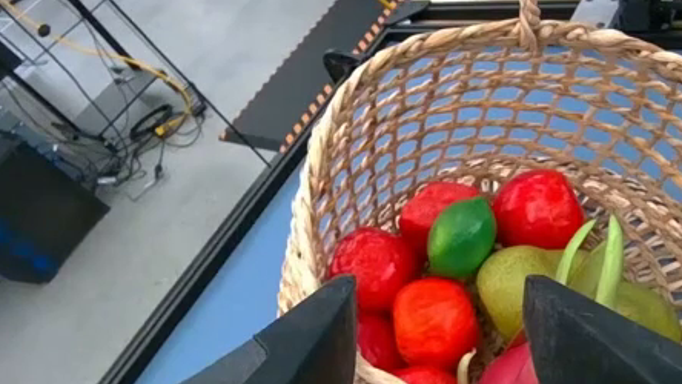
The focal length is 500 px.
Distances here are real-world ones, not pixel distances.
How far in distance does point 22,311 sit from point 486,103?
2.504 metres

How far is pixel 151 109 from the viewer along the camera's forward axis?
3026mm

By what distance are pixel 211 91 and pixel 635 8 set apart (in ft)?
8.544

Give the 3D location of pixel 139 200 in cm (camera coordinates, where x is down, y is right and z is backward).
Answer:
(4.4, -96.0, -249.5)

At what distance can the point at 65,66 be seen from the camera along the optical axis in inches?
127.02

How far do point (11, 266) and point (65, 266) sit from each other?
7.80 inches

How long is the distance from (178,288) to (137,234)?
184.4 centimetres

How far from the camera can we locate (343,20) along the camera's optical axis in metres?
2.763

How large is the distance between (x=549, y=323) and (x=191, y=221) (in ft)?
7.285

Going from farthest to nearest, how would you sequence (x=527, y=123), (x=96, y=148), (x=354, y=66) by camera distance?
(x=96, y=148) > (x=354, y=66) > (x=527, y=123)

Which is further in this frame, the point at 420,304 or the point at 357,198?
the point at 357,198

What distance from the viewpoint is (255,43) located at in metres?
3.055

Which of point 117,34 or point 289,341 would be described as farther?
point 117,34

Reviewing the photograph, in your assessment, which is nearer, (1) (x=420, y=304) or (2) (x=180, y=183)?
(1) (x=420, y=304)

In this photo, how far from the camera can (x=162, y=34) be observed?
147.87 inches

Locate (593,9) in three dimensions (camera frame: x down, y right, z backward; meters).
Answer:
(-0.227, 0.314, -0.596)

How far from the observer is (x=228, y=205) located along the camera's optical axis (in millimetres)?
2163

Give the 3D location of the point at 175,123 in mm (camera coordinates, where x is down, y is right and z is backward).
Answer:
(-363, -875, -2792)

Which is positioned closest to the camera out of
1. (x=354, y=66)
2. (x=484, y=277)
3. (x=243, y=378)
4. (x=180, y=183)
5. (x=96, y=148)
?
(x=243, y=378)

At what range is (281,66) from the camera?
2729 mm

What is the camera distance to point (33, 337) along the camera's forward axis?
2.150 m

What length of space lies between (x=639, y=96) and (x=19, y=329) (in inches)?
100.68

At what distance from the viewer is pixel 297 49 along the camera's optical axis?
9.077 feet
